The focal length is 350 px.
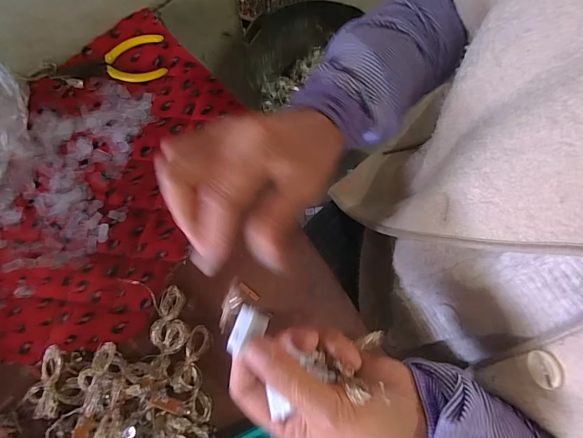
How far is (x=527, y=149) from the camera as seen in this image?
0.678 feet

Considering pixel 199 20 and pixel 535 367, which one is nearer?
pixel 535 367

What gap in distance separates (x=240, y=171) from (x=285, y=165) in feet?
0.102

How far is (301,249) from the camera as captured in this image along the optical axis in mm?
326

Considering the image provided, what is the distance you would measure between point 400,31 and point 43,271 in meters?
0.388

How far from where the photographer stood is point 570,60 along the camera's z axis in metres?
0.193

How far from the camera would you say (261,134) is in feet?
0.678

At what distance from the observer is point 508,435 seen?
21.8 centimetres

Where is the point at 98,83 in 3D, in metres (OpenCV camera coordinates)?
(-0.205, -0.143, 0.359)

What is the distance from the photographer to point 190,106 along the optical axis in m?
0.351

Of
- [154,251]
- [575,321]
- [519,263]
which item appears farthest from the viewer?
[154,251]

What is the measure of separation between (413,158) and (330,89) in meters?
0.171

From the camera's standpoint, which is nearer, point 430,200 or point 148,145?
point 430,200

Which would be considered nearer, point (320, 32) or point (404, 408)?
point (404, 408)

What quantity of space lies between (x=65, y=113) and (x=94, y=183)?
8.6 cm

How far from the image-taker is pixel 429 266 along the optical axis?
299 millimetres

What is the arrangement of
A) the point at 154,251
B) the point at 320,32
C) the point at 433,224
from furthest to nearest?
the point at 320,32, the point at 154,251, the point at 433,224

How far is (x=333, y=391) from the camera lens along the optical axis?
208mm

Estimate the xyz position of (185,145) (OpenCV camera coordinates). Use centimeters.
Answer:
(-7.0, -4.8, 22.5)

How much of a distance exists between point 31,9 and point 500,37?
392 mm

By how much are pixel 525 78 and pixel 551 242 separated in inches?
3.97

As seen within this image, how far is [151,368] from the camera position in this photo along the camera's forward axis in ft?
0.951

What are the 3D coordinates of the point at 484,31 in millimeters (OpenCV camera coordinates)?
(129, -125, 238)
